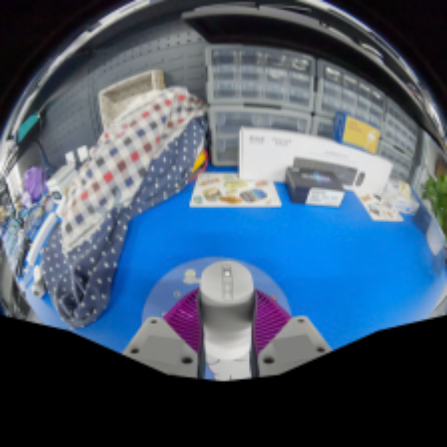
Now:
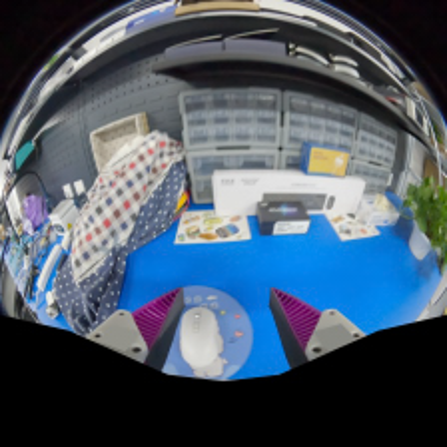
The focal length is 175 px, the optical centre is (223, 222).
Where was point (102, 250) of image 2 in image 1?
[100, 211]
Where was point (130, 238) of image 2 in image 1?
[135, 198]
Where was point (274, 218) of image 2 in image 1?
[308, 184]
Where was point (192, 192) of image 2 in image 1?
[212, 152]
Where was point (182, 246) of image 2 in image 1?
[199, 209]
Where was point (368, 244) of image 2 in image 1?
[393, 229]
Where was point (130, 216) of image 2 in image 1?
[138, 170]
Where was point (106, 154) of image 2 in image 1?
[115, 114]
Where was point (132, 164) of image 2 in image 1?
[146, 113]
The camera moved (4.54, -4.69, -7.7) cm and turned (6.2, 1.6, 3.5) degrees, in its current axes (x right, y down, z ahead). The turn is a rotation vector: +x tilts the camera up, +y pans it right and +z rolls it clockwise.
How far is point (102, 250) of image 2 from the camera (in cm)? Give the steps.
Same point in image 1: (100, 211)
Lens distortion: too large to triangulate
Depth by eye ~ 37.2 cm
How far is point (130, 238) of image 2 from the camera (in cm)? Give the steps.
Same point in image 1: (135, 198)
Lens distortion: too large to triangulate
Depth by eye ~ 43.0 cm
